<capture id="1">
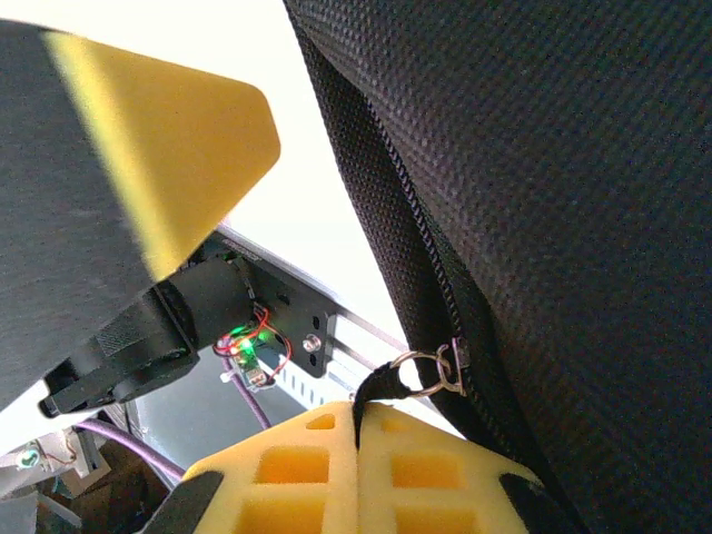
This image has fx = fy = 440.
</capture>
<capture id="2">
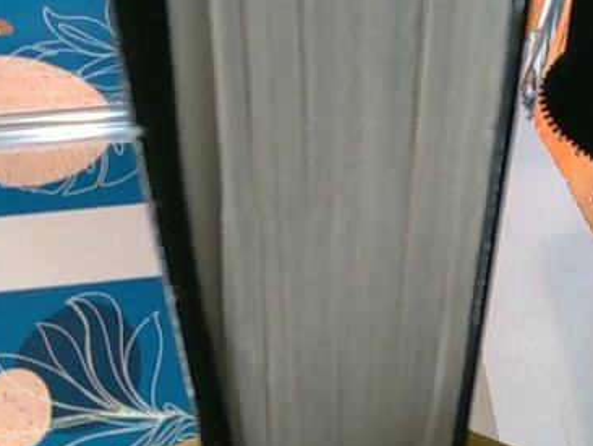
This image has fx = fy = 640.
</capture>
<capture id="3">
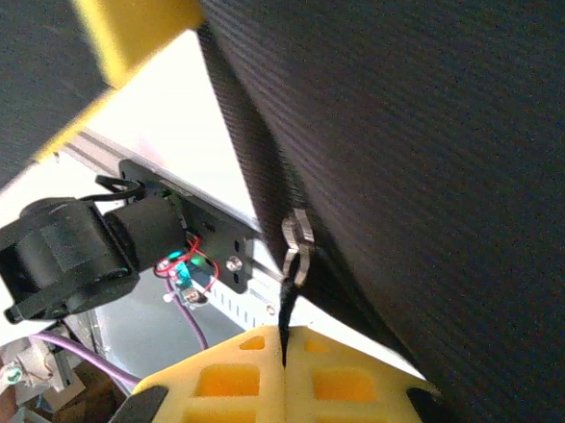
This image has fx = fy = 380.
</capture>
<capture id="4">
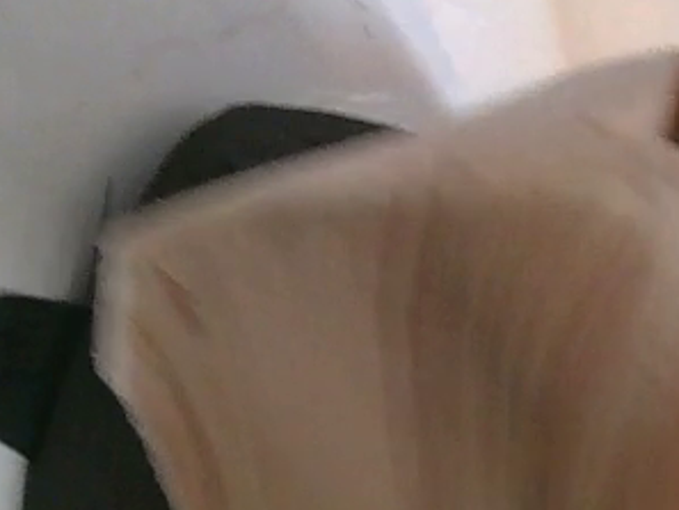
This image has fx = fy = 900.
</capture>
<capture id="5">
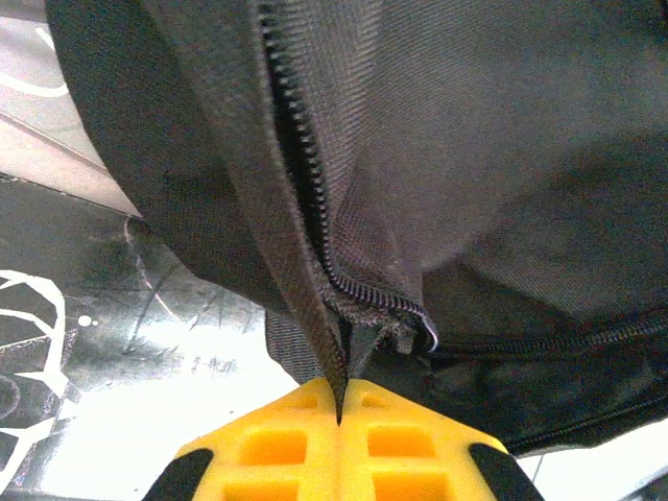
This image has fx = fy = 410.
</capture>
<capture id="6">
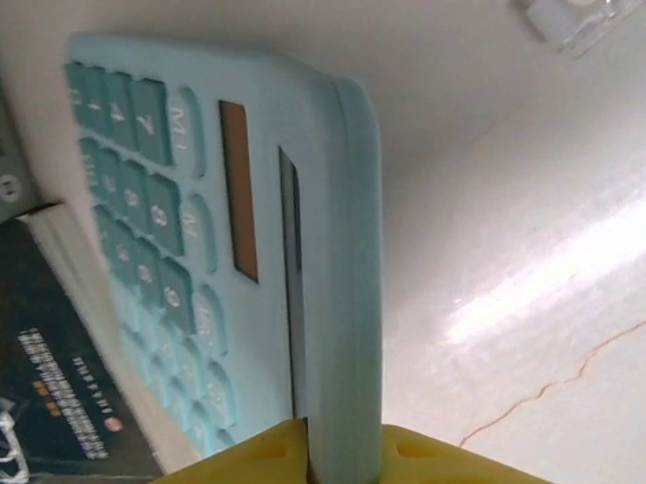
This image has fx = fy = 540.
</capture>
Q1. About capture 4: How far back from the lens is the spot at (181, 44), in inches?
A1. about 13.7 inches

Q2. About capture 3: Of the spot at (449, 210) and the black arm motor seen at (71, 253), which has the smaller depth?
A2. the spot at (449, 210)

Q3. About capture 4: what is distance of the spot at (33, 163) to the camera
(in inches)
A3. about 11.2 inches

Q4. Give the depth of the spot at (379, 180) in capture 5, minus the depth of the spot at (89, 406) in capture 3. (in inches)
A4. -100.4 inches

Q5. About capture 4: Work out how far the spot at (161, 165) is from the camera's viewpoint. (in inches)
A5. about 13.2 inches

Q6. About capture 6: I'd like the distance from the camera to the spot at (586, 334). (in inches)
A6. about 5.8 inches

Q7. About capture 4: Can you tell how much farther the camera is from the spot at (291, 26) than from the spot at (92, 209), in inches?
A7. about 4.4 inches

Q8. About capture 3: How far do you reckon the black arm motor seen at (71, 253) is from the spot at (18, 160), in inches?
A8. about 8.5 inches

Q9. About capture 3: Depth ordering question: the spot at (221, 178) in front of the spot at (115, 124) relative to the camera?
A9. yes

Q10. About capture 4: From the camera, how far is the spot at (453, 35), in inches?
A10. about 23.9 inches

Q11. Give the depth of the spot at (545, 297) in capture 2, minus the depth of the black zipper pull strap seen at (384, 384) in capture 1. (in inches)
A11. 16.4 inches

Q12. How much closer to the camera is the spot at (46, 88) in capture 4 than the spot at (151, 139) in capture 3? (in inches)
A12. 3.1 inches

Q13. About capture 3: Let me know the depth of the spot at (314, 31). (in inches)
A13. about 2.7 inches

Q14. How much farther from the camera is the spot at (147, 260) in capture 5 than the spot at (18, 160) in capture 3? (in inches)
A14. 2.7 inches

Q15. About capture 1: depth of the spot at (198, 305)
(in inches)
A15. about 12.3 inches

